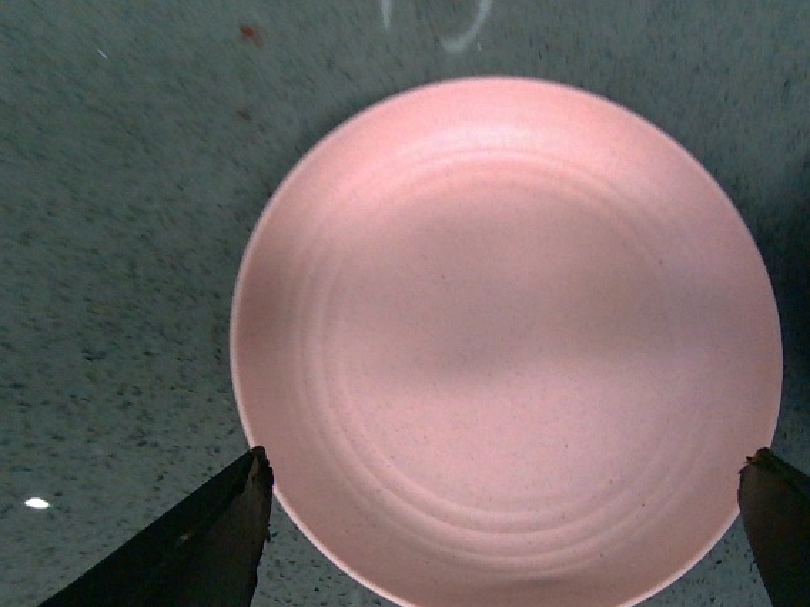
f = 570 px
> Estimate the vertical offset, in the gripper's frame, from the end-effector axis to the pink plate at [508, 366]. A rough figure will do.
down 57 millimetres
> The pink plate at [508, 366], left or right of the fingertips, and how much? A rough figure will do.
right 15 millimetres
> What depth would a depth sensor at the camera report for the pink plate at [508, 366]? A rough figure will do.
240 millimetres
